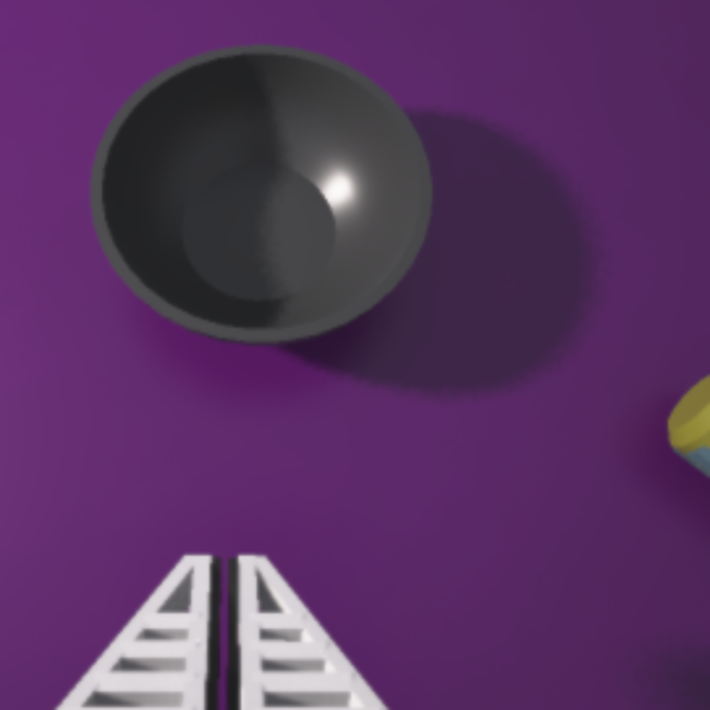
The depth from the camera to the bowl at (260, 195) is 197 mm.
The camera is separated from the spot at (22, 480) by 169 mm.
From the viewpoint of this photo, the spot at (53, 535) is 167 mm away.
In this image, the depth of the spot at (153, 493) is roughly 173 mm.
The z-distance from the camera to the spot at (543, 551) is 185 mm.
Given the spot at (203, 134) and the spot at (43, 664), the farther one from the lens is the spot at (203, 134).
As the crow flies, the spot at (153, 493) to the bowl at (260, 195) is 88 mm.
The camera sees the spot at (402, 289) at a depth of 199 mm.
